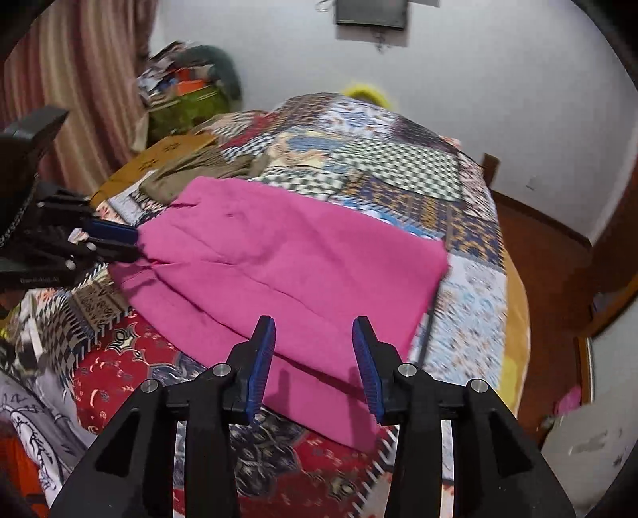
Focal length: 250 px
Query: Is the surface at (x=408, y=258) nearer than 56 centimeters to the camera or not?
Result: Yes
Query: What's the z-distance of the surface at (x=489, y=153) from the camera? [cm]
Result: 113.7
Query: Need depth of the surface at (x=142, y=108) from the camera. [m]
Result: 1.204
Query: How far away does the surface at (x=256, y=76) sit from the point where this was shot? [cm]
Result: 129.8
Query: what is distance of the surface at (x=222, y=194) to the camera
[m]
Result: 0.278
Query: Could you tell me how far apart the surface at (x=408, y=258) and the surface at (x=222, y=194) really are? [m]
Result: 0.230
